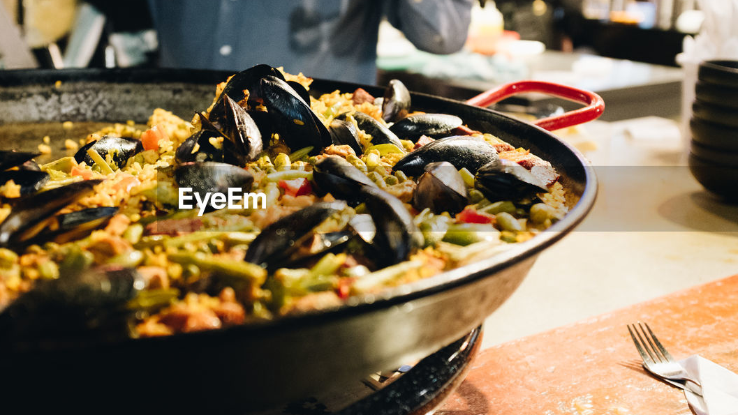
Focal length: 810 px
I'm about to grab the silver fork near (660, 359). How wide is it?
2.3 centimeters
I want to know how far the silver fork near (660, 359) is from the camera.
67.3 centimeters
